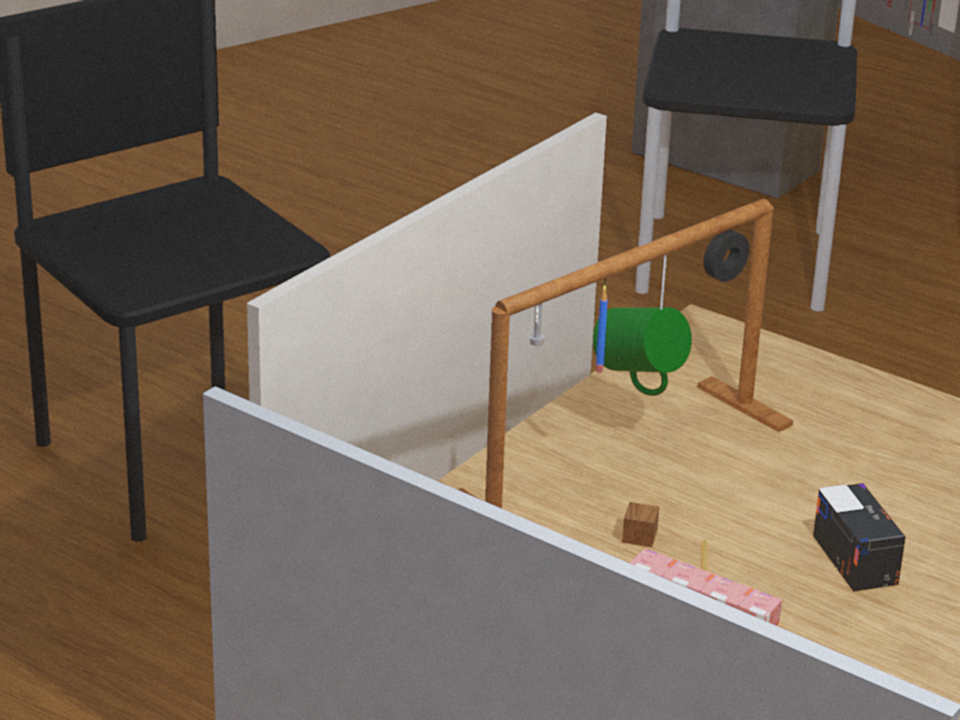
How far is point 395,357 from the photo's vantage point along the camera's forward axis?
10.223 ft

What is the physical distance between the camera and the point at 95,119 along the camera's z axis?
3920 mm

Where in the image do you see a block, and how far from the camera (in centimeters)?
(640,524), 281.6 centimeters

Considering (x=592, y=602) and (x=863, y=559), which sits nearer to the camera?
(x=592, y=602)

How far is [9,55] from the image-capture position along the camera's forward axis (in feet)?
12.315

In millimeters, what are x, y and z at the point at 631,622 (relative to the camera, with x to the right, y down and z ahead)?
(154, 266, 2222)

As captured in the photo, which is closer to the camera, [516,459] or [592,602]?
[592,602]

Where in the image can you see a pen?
[601, 332]

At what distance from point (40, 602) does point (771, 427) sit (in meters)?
1.348

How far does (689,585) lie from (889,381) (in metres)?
0.677

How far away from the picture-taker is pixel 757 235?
3003mm

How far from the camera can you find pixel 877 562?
2.744 m

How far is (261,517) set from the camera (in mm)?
2512

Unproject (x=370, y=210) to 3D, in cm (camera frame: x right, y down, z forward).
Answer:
(-25.4, -34.6, 507.8)

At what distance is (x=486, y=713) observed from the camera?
241.0cm

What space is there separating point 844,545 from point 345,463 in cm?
72.5

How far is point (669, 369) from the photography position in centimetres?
293.8

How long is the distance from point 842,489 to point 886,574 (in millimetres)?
131

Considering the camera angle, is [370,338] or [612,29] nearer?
[370,338]
